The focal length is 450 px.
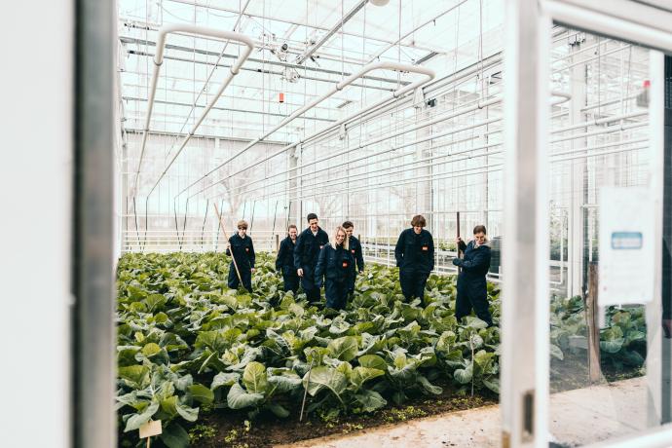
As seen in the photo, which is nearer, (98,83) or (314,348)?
(98,83)

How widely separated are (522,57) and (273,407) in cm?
317

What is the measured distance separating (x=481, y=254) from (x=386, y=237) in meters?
9.04

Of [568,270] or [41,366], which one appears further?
[568,270]

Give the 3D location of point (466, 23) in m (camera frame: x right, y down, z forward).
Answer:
(2.64, -4.04, 9.12)

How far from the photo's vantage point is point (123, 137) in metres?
16.1

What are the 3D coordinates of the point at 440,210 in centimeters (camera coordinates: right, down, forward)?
(279, -35, 1208)

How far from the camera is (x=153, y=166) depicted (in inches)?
834

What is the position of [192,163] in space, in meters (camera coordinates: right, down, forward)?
(-6.99, -2.96, 22.03)

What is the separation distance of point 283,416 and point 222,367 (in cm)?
96

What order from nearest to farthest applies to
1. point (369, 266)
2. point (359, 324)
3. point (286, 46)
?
1. point (359, 324)
2. point (286, 46)
3. point (369, 266)

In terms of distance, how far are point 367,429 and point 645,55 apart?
9.97ft

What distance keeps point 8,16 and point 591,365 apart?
2.55 metres

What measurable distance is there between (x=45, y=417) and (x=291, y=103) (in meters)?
16.2

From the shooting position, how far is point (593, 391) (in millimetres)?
2021

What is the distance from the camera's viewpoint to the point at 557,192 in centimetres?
336

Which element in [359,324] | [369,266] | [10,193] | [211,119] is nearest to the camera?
[10,193]

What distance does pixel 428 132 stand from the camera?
43.7 feet

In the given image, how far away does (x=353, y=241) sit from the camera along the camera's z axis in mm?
8930

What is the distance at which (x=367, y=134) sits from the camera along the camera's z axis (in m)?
16.9

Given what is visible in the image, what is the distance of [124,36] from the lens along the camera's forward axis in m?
10.7

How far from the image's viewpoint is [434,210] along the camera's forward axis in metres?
12.5

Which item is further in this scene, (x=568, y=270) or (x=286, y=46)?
(x=286, y=46)
